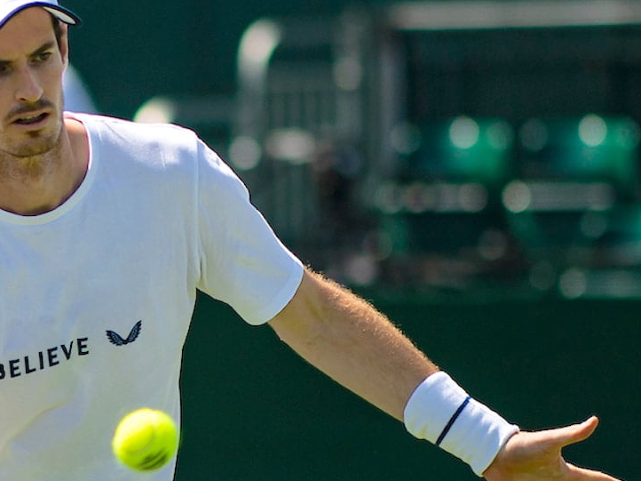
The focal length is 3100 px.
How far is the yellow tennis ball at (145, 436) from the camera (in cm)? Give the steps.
Edge pixels: (111, 441), (179, 441)
Real span ≈ 14.7 cm
Span in pixels = 179 - 111 = 68 px
Distance = focal length * real span / span in pixels = 3100 * 14.7 / 68 = 670.1 cm
